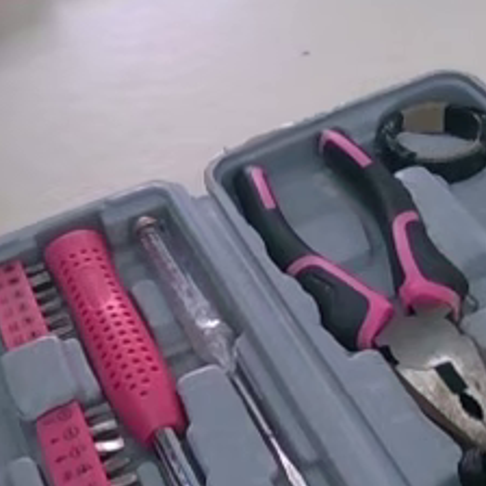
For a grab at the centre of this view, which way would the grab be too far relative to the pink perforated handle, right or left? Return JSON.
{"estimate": "right"}
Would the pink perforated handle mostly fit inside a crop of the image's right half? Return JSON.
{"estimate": "no"}
